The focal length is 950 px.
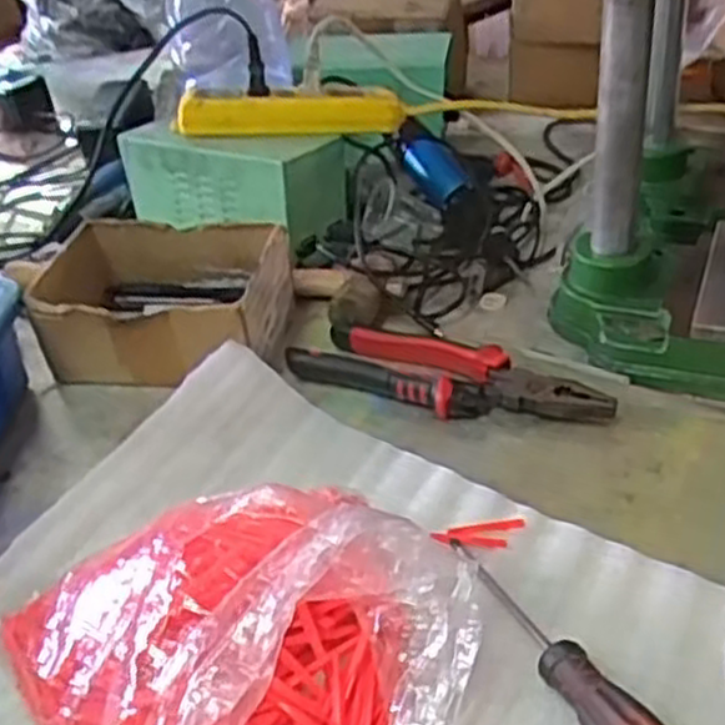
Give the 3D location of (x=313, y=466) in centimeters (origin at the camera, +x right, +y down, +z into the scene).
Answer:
(-3.1, 6.8, 61.5)

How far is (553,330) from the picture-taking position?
73.3cm

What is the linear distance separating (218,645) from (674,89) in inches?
25.72

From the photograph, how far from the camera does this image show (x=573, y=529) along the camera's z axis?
0.531 metres

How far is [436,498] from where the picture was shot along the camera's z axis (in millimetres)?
568

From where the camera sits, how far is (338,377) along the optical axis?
67.2 centimetres

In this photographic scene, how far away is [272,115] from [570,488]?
1.395ft

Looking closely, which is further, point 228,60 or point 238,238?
point 228,60

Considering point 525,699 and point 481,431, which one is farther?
point 481,431

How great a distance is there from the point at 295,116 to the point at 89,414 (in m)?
0.308

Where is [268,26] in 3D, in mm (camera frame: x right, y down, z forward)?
(-81, -297, 913)

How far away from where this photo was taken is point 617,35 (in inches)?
23.81

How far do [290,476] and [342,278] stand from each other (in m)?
0.205

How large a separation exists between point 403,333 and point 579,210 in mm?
284

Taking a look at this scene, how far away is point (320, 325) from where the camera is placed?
73.8 cm

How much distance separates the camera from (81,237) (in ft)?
2.497

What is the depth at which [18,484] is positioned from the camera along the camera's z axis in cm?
62.8

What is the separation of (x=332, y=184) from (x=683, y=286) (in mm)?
314

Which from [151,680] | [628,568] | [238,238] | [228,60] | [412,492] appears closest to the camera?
[151,680]

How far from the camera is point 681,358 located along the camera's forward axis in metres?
0.644

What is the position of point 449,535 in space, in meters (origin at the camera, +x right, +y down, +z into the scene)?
(0.050, 0.099, 0.533)

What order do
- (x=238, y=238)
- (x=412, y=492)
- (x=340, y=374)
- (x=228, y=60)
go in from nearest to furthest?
(x=412, y=492) → (x=340, y=374) → (x=238, y=238) → (x=228, y=60)

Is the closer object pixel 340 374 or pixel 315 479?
pixel 315 479
